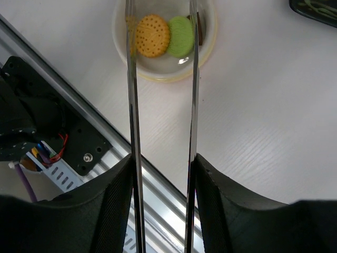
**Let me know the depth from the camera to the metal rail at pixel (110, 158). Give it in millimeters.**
Around 308 millimeters.

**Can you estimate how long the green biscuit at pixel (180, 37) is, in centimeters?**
Estimated 4.3 centimeters.

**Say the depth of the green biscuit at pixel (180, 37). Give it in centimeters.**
About 22.9 centimeters.

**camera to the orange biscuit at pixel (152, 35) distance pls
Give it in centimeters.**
Somewhere near 23.6 centimeters.

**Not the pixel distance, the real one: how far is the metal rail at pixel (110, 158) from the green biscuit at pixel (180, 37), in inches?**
That's roughly 7.7 inches.

